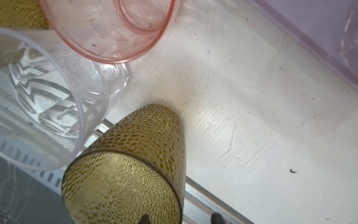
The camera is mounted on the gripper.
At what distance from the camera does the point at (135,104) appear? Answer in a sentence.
The range from the camera to the point at (135,104) is 20.5 cm.
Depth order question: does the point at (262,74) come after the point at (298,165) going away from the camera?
No
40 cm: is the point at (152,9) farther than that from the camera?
No
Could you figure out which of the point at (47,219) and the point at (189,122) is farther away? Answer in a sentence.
When the point at (47,219) and the point at (189,122) are compared by camera distance, the farther is the point at (47,219).
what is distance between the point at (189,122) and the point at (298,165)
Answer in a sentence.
distance from the point at (189,122) to the point at (298,165) is roughly 11.5 cm
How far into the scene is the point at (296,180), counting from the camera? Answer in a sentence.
Seen from the camera, the point at (296,180) lies at a depth of 20.9 cm.
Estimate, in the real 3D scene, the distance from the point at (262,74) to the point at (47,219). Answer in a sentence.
Taking depth into account, the point at (262,74) and the point at (47,219) are 33.0 cm apart.
